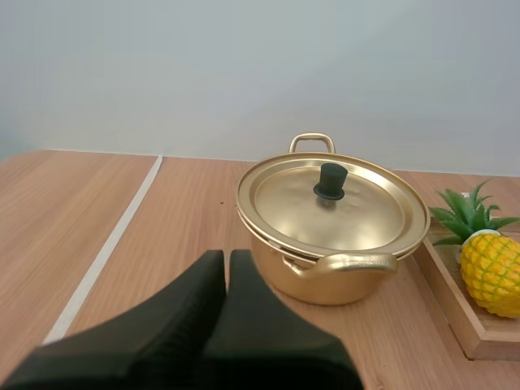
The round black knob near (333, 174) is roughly 2.1 cm across.
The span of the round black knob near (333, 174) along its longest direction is 3.1 cm.
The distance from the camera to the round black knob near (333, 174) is 26.9 cm.
